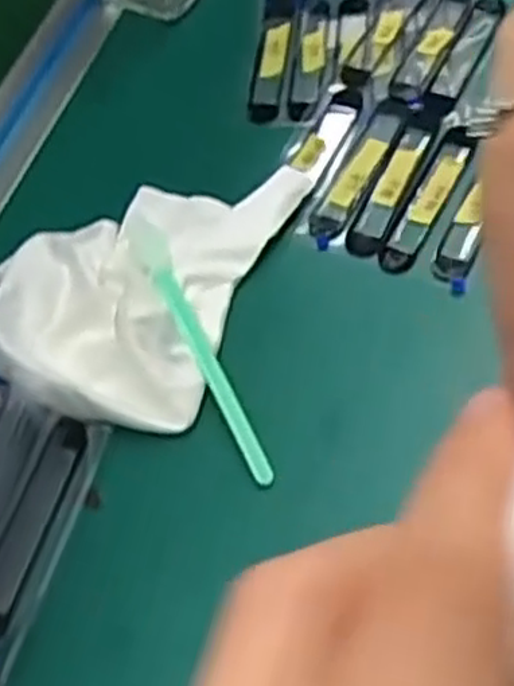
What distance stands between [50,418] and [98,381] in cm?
2.4

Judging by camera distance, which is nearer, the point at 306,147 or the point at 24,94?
the point at 306,147

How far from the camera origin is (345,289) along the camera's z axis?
354mm

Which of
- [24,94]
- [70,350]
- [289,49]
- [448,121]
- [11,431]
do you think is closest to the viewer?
[11,431]

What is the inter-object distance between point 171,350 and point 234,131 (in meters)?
0.13

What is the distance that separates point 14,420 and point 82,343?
4.8 centimetres

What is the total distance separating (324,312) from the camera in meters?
0.35

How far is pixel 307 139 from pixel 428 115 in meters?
0.06

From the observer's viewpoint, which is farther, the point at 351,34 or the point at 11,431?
the point at 351,34

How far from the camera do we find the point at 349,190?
375mm

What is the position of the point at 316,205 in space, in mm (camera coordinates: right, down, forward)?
(26, -59, 373)

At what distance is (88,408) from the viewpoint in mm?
327

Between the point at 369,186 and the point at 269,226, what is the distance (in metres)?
0.05

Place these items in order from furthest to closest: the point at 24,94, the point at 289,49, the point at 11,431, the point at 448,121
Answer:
the point at 24,94 → the point at 289,49 → the point at 448,121 → the point at 11,431

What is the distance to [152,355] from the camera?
0.33 m

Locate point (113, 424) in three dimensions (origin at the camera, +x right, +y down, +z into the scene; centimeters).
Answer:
(-5.2, 3.0, 33.0)

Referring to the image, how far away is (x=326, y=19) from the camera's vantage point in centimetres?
43.3

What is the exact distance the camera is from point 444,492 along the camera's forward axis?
10.7cm

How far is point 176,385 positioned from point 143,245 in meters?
0.07

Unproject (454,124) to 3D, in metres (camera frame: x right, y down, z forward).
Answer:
(0.088, -0.097, 0.384)

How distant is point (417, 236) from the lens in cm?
35.9

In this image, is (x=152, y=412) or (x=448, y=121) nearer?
(x=152, y=412)

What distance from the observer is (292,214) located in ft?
1.22
